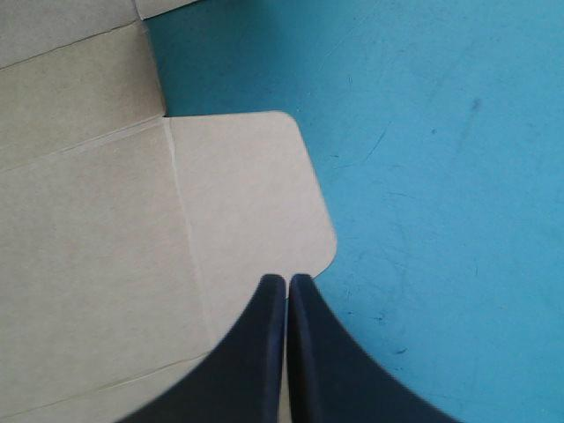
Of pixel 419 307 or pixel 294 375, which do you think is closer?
pixel 294 375

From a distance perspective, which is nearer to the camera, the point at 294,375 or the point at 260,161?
the point at 294,375

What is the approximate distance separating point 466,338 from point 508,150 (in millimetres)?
134

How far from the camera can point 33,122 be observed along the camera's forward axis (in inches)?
14.23

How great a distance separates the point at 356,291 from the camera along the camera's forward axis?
11.52 inches

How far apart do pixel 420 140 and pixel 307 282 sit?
0.779ft

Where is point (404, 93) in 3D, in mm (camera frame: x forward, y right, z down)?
(332, 94, -74)

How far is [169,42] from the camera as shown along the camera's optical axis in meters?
0.37

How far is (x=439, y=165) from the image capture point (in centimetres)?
31.2

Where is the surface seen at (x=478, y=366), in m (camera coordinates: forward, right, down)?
(0.272, 0.122, 0.109)

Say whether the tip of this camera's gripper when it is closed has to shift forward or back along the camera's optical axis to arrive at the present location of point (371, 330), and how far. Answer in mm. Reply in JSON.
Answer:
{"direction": "forward", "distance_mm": 162}

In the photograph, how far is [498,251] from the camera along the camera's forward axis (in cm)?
29.1

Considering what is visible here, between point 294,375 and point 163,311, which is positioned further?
point 163,311

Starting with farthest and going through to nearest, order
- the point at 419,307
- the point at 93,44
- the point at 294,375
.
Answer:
the point at 93,44
the point at 419,307
the point at 294,375

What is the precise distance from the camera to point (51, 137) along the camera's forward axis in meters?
0.35

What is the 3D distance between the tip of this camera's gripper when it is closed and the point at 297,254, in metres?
0.18

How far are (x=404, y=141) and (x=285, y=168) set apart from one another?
0.294ft

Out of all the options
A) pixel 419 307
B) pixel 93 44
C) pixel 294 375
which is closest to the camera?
pixel 294 375

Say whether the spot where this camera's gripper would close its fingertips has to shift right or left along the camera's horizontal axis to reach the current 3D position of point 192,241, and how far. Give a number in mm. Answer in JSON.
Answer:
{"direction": "left", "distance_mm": 65}

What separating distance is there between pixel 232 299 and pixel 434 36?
0.25 m

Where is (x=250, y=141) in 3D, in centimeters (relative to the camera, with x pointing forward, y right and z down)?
(33.3, -2.3, -3.8)

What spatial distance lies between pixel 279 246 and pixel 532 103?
21.0 centimetres

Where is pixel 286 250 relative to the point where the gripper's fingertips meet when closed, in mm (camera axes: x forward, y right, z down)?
(183, 3, 10)

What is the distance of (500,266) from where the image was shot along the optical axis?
288mm

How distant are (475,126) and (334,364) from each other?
286 millimetres

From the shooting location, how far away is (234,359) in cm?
7.8

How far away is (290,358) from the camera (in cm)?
10.2
